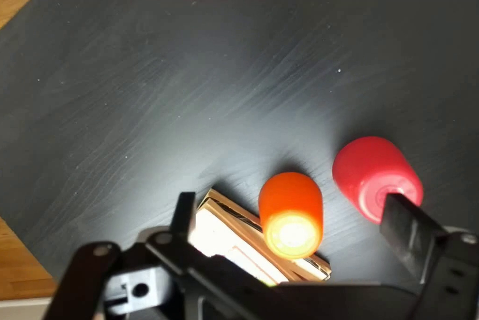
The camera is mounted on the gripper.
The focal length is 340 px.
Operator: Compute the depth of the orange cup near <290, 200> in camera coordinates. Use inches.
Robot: 14 in
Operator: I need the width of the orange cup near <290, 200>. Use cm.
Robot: 6 cm
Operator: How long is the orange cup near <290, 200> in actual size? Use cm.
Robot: 10 cm
